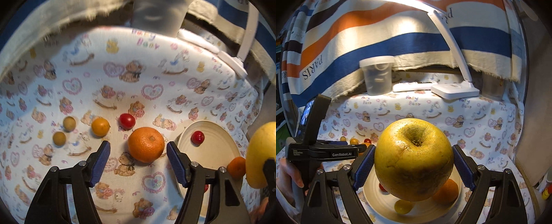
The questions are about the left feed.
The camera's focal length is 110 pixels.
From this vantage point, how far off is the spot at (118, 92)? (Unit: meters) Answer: 0.163 m
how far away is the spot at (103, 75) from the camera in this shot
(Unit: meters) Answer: 0.136 m
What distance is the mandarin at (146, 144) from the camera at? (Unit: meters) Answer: 0.126 m
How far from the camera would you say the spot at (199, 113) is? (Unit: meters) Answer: 0.221 m
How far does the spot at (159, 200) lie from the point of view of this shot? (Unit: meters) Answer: 0.110 m
